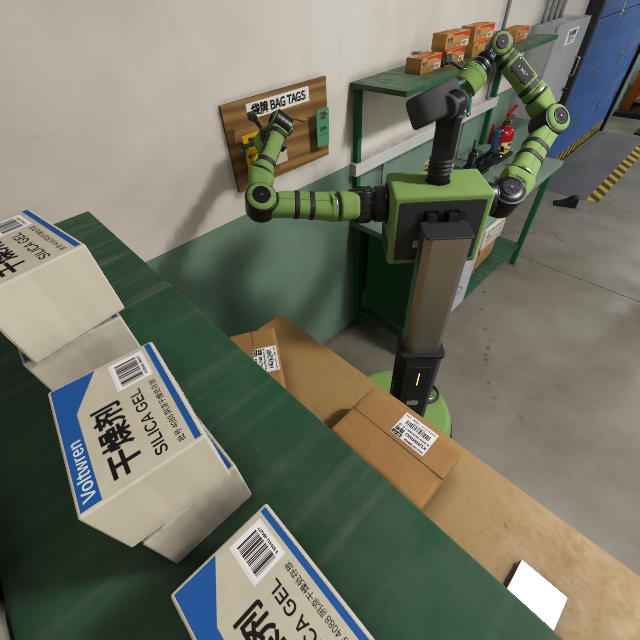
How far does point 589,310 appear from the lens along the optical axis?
251.5cm

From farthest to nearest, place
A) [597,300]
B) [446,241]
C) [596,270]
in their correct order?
[596,270]
[597,300]
[446,241]

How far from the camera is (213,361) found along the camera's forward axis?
1.481ft

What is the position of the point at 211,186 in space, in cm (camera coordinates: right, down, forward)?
(-40.0, -49.3, 127.8)

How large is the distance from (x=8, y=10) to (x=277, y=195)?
68.0 centimetres

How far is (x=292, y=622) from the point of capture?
0.699 feet

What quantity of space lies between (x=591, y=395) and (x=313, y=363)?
1.823 metres

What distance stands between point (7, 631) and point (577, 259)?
3681mm

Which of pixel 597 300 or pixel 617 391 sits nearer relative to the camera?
pixel 617 391

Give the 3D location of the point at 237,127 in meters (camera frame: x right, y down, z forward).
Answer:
(-0.292, -0.680, 1.224)

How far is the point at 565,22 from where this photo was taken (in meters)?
2.347

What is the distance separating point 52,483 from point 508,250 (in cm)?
307.8

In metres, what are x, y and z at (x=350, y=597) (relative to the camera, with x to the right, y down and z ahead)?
(0.024, 0.220, 0.275)

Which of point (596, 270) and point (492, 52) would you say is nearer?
point (492, 52)

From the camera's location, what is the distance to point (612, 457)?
1.785m

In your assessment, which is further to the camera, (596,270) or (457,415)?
(596,270)

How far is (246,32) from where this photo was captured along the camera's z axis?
3.638 ft

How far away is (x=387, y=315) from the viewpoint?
2274 millimetres

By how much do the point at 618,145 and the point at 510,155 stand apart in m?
3.514

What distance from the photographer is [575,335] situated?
236.0 centimetres

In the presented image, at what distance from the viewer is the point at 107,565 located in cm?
29.9

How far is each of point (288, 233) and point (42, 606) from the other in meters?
1.537

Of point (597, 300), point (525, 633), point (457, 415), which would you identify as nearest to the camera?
point (525, 633)
